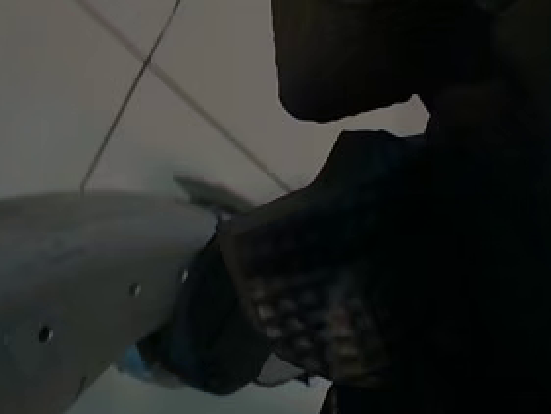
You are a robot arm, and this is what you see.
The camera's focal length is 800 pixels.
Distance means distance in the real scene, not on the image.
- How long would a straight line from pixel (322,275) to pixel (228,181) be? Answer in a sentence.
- They're about 67.2 cm apart.
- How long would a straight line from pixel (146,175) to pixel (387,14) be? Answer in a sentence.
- They're about 73.2 cm apart.
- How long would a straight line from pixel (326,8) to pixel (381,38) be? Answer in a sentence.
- They're about 0.5 cm apart.
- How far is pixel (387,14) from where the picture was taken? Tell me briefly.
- Around 6.4 cm.
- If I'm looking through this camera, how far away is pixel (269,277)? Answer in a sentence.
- It's 7.2 cm away.
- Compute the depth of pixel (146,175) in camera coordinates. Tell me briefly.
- 78.4 cm from the camera.
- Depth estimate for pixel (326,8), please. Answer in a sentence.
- It's roughly 6.5 cm from the lens.
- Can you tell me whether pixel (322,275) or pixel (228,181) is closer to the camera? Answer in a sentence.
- Pixel (322,275) is nearer.
